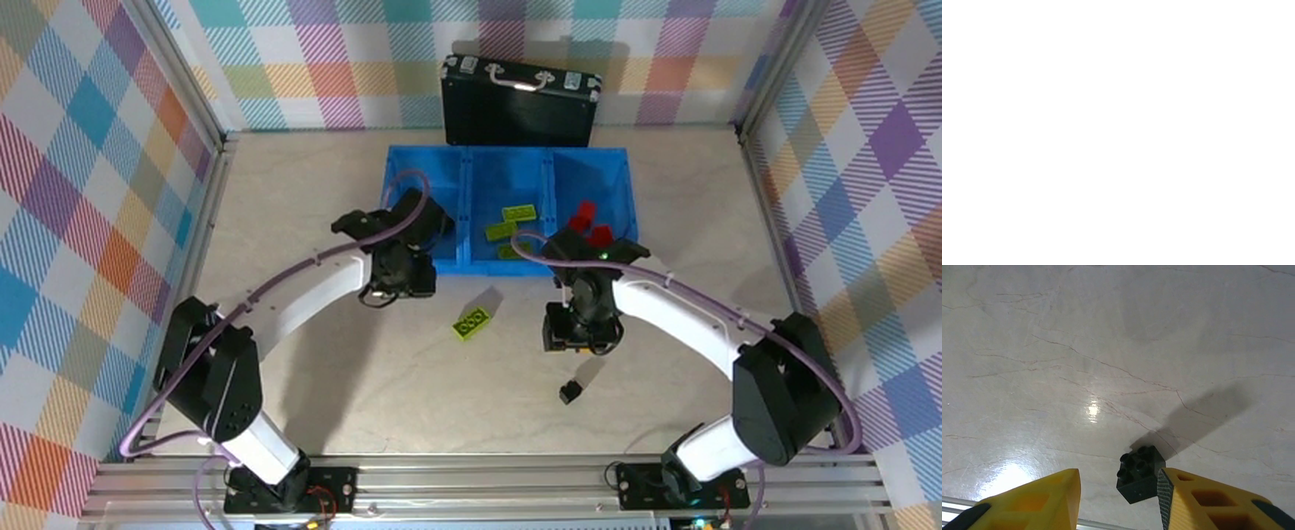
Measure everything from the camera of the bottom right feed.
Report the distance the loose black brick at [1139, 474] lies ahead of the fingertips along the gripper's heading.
4.6 centimeters from the fingertips.
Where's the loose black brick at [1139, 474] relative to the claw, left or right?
That's right.
